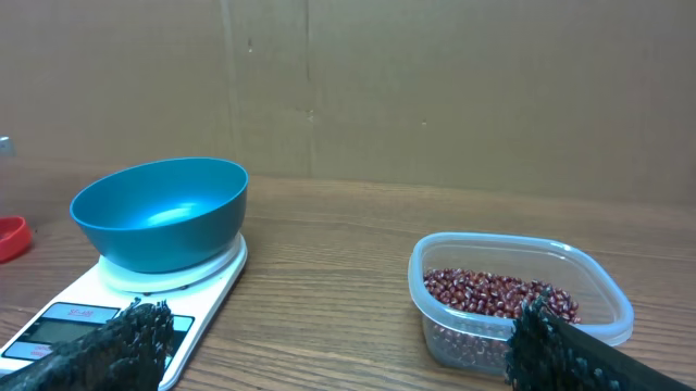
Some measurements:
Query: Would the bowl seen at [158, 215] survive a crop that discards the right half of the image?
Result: yes
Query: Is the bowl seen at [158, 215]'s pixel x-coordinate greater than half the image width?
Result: no
